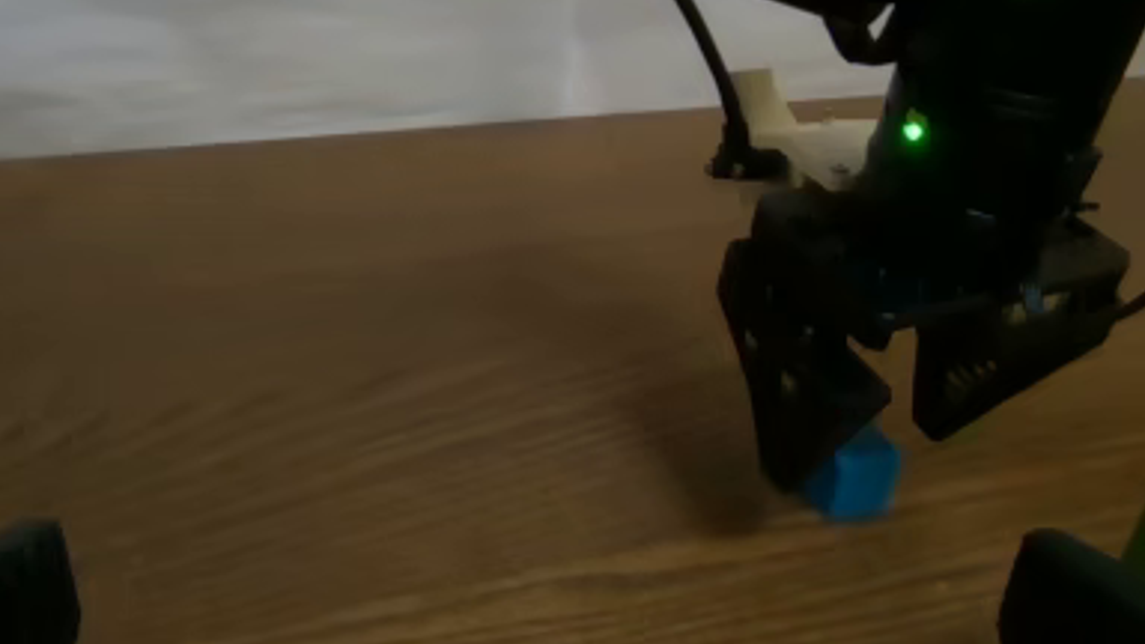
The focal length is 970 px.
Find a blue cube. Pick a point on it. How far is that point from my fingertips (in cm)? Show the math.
Where the fingertips would meet: at (529, 589), depth ≈ 9.6 cm
Blue cube: at (851, 487), depth ≈ 35.5 cm
Forward = object depth − fingertip depth = 35.5 − 9.6 = 25.9 cm
Right of the fingertips ≈ 11.9 cm
Down from the fingertips ≈ 5.8 cm
Distance = √(forward² + right² + down²) = √(25.9² + 11.9² + 5.8²) = 29.1 cm
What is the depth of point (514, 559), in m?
0.335
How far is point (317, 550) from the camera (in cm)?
33.5
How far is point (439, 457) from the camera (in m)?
0.378
